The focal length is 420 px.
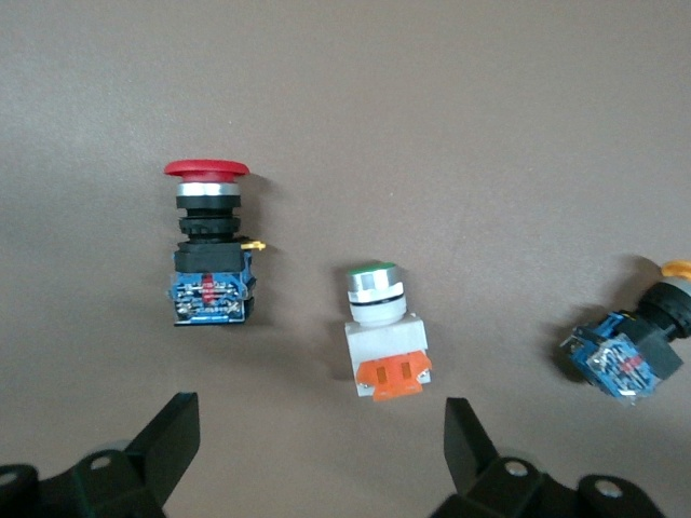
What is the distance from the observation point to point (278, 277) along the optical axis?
0.218 meters

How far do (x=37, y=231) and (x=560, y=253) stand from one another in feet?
0.900

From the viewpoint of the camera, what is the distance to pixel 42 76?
0.206 m

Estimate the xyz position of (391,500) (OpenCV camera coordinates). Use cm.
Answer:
(2.3, 13.1, 22.9)

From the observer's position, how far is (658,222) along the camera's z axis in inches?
8.98

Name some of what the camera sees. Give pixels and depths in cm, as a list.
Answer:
- red-capped switch (208, 243): 18.8 cm
- green-capped button (382, 328): 19.4 cm

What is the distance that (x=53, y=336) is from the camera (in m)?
0.214

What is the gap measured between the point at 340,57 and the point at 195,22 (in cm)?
7.5

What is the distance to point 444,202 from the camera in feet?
0.726

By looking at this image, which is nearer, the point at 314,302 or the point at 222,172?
the point at 222,172

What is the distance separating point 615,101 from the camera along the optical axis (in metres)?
0.223

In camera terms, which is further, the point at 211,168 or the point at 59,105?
the point at 59,105

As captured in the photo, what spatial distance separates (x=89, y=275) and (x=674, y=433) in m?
0.332

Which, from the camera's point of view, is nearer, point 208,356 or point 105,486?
point 105,486

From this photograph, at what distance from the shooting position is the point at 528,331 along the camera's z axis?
8.98 inches

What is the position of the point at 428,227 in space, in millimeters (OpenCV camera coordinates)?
(42, -19, 221)

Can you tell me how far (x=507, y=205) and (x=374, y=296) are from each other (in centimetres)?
9.1

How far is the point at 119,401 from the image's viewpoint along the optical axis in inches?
8.59
